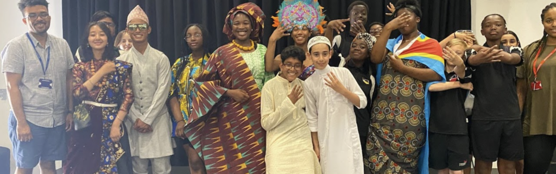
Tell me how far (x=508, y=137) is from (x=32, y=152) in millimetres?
3053

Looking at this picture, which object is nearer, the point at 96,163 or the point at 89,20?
the point at 96,163

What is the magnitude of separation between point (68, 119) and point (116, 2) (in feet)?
5.01

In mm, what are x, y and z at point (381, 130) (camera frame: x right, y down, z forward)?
(643, 268, 2494)

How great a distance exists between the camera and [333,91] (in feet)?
7.79

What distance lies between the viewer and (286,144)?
7.77 feet

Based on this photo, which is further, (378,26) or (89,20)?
(89,20)

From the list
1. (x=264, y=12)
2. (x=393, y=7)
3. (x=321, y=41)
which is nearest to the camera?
(x=321, y=41)

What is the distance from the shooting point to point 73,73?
2684 millimetres

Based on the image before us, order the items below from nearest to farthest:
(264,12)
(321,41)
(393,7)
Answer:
1. (321,41)
2. (393,7)
3. (264,12)

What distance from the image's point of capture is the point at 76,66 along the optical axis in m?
2.68

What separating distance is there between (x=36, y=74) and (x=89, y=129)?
0.49 metres

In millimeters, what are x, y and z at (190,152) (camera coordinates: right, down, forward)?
(-625, 469, 2877)

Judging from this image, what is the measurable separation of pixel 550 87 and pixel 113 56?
2909mm

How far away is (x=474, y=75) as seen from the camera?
8.45 ft

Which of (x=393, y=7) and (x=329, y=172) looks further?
(x=393, y=7)

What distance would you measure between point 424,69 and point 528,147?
3.29 ft

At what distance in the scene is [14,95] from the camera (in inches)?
101

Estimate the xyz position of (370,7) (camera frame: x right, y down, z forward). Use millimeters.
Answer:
(867, -749, 3779)

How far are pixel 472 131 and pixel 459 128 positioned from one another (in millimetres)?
230

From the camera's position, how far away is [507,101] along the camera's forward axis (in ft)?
8.27

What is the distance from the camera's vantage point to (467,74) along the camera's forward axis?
2.48m

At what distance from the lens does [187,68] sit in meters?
2.86
